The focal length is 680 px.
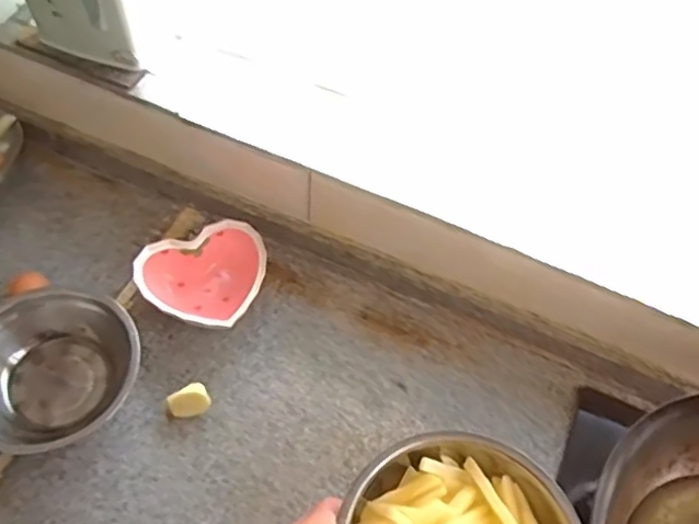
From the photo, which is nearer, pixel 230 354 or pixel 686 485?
pixel 686 485

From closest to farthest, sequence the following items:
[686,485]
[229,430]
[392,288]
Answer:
[686,485] < [229,430] < [392,288]

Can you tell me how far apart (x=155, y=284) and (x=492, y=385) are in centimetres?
40.4

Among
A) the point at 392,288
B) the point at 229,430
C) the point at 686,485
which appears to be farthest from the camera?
the point at 392,288

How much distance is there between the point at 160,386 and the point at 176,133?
398mm

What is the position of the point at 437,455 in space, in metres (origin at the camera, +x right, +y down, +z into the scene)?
(0.071, 0.156, 0.552)

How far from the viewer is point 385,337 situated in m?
0.801

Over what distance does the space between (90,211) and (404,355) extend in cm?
44.2

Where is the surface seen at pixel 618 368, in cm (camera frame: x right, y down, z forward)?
(30.6, 12.2, 77.9)

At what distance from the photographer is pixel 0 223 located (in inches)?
33.85

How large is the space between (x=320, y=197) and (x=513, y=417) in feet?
1.070

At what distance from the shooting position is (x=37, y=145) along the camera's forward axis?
0.865 metres

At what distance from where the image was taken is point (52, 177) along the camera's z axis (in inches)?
34.76

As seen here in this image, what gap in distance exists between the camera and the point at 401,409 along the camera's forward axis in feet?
2.512

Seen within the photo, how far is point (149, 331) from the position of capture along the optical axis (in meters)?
0.788

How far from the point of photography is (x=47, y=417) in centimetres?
74.0

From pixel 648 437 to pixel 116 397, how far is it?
51.4cm

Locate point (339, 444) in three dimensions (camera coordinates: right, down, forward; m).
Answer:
(-0.011, 0.199, 0.746)

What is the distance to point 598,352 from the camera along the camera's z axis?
0.766 metres

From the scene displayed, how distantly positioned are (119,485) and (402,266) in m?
0.387

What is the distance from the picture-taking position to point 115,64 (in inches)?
31.14

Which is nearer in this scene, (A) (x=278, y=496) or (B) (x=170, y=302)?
(A) (x=278, y=496)

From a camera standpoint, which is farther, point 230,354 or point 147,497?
point 230,354
